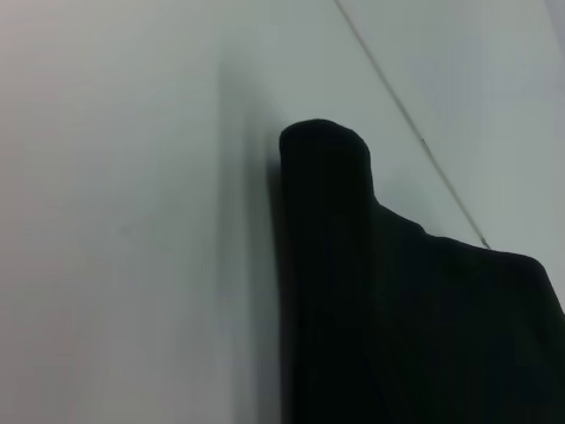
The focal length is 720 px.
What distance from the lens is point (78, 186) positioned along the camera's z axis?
0.160 m

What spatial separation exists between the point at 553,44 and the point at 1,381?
94.3cm

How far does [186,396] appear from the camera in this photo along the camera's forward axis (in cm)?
17.8

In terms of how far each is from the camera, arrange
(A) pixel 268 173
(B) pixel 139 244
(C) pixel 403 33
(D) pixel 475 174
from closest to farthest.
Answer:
(B) pixel 139 244 < (A) pixel 268 173 < (C) pixel 403 33 < (D) pixel 475 174

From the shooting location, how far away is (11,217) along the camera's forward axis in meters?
0.142

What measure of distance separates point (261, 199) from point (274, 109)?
0.037m

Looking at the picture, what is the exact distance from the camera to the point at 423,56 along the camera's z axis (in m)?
0.421

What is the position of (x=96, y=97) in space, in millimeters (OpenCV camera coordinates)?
(-44, -27, 171)

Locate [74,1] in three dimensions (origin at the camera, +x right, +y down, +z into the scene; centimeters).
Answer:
(-4.9, -5.0, 17.1)

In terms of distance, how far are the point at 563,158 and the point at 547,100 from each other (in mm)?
69

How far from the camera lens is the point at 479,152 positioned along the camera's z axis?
0.494 m

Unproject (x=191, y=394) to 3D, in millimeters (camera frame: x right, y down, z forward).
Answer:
(-23, 45, 180)

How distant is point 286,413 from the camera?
8.51 inches

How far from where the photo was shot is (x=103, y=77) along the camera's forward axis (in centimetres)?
17.5

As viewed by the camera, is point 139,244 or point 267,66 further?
point 267,66

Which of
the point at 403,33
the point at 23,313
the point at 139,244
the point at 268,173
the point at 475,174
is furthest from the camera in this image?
the point at 475,174

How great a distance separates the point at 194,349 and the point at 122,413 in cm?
3.1

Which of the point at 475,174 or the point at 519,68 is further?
the point at 519,68

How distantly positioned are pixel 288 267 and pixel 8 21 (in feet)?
0.386

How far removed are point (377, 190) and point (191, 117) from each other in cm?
13.5

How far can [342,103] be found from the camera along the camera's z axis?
0.304m

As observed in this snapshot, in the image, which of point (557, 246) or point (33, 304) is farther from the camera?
point (557, 246)

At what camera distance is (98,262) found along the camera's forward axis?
6.34 inches
